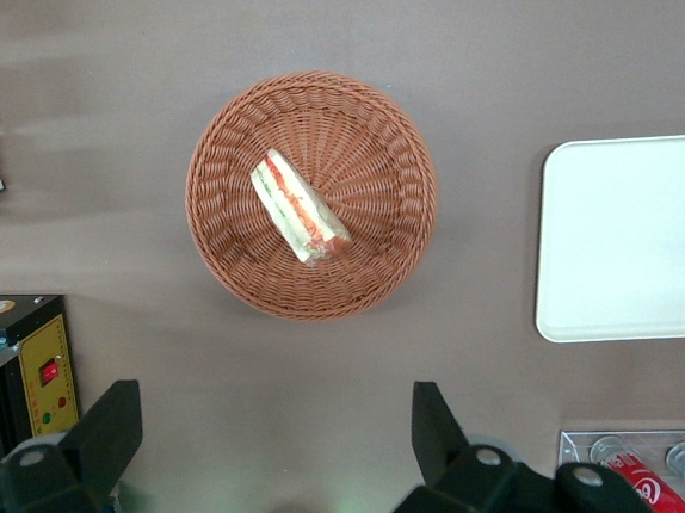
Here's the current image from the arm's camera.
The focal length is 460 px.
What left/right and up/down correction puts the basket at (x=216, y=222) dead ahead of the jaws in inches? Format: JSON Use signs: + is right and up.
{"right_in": -4.2, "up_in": 0.2}
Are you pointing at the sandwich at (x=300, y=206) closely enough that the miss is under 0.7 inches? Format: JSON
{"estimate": false}
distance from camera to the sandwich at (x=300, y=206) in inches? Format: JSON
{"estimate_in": 19.6}
